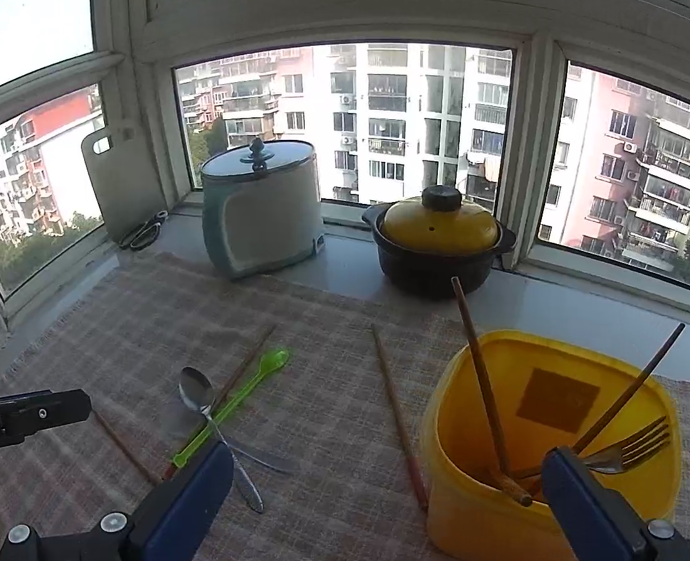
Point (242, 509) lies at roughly 26 cm from the camera.
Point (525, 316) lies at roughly 44 cm from the camera.
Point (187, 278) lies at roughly 55 cm from the camera.
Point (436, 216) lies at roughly 44 cm from the camera.
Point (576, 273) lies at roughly 50 cm from the camera.
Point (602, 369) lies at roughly 20 cm from the camera.
